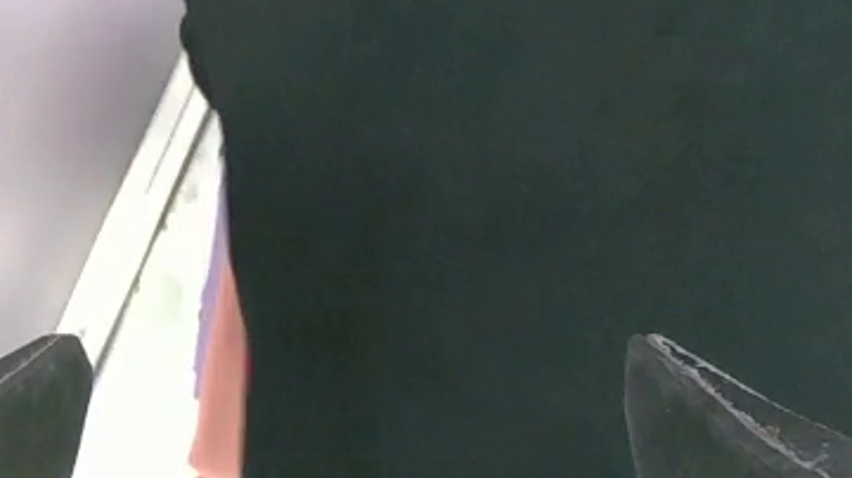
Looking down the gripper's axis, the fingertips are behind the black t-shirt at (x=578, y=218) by 4.7 in.
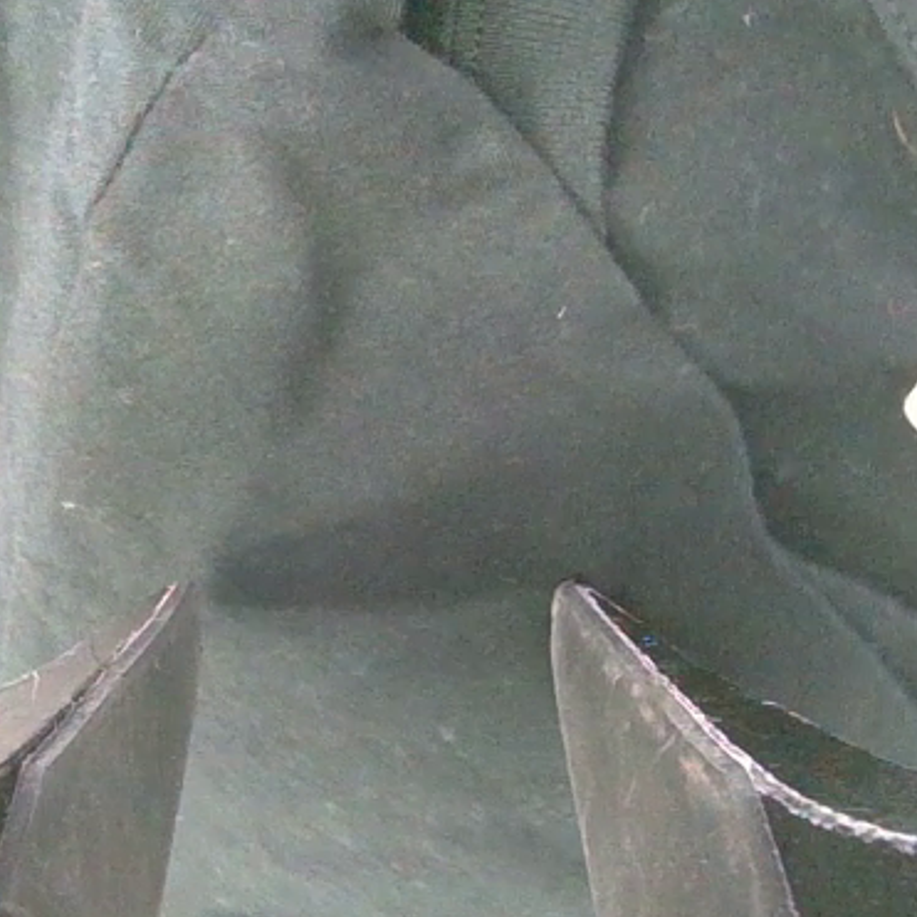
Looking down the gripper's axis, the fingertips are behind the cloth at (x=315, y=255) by 1.3 in.
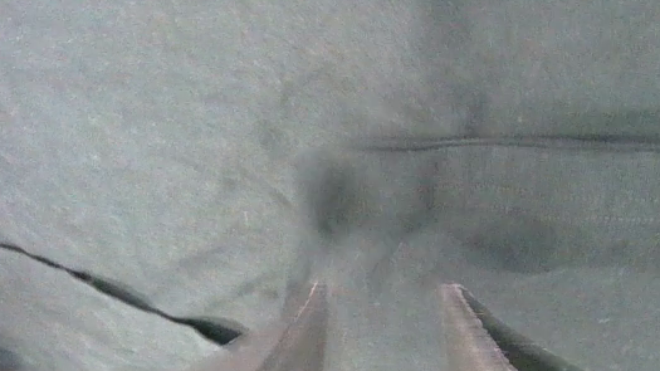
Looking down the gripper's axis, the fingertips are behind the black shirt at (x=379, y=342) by 0.7 in.
